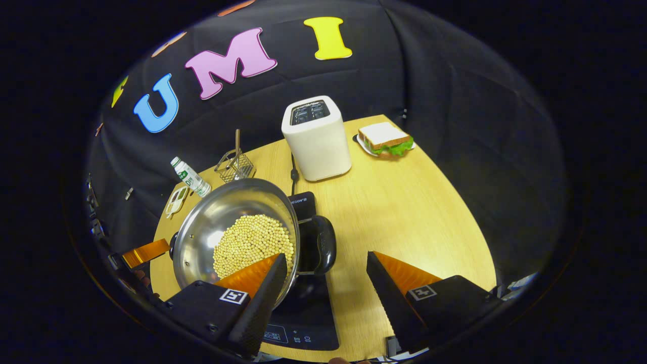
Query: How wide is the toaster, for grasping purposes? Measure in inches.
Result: 4.5 inches
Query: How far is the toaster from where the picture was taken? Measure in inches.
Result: 11.6 inches
